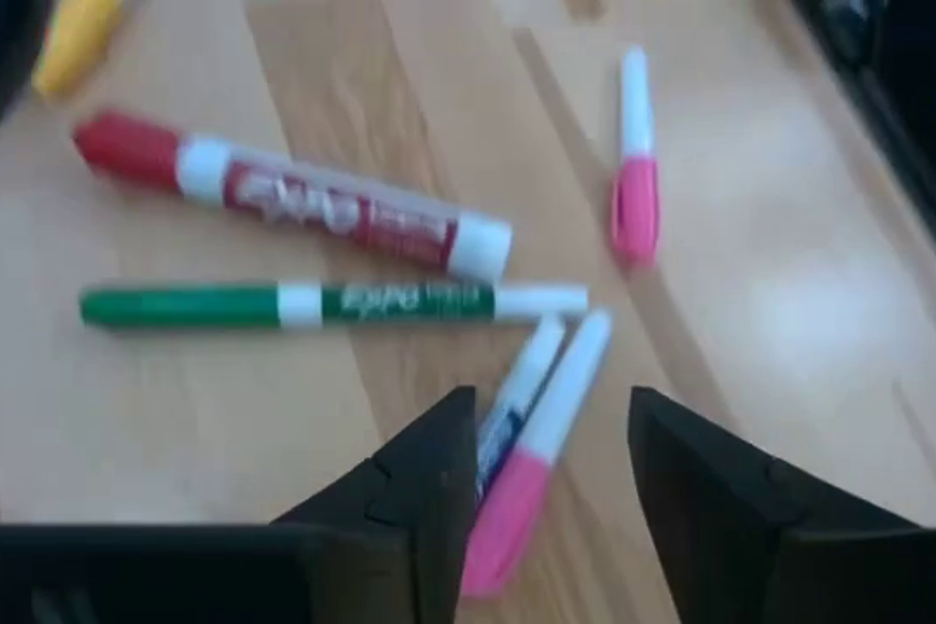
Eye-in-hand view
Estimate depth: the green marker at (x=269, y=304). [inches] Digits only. 5.9
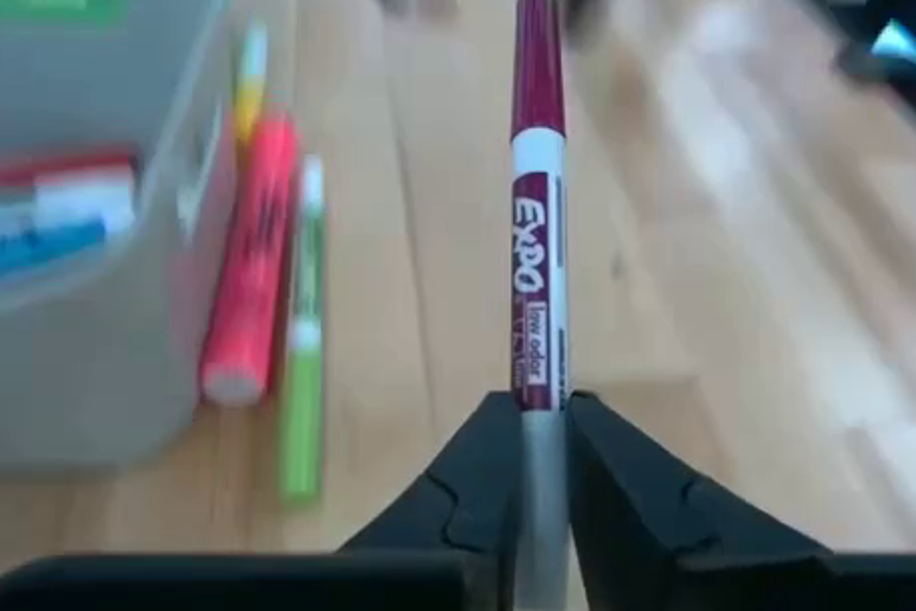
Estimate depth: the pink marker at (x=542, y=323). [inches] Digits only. 4.0
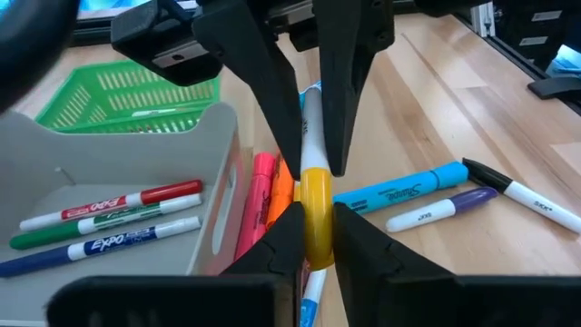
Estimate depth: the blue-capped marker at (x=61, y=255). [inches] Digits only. 7.8
